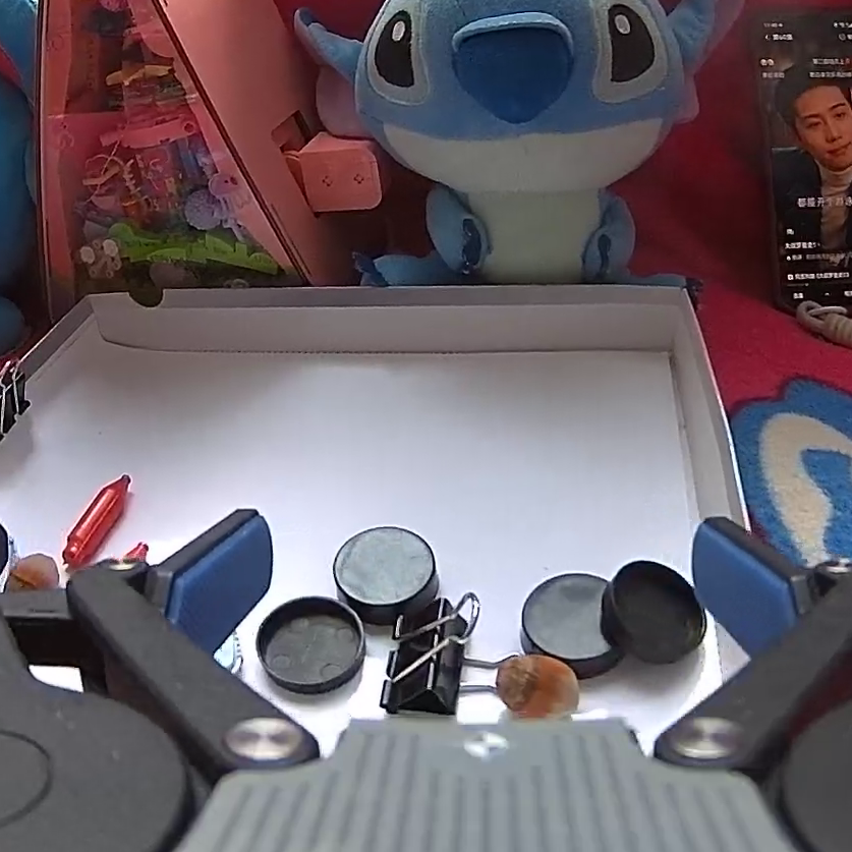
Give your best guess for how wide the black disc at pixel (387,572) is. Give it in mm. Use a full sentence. In reality, the black disc at pixel (387,572) is 33 mm wide.
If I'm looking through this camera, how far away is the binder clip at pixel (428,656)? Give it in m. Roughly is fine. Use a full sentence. The binder clip at pixel (428,656) is at a depth of 0.20 m.
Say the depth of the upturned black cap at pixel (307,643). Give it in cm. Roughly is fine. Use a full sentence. The z-distance from the camera to the upturned black cap at pixel (307,643) is 21 cm.
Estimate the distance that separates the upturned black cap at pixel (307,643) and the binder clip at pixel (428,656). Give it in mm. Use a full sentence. The upturned black cap at pixel (307,643) and the binder clip at pixel (428,656) sit about 44 mm from each other.
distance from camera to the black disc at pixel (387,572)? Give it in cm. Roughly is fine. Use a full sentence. The distance between the lens and the black disc at pixel (387,572) is 23 cm.
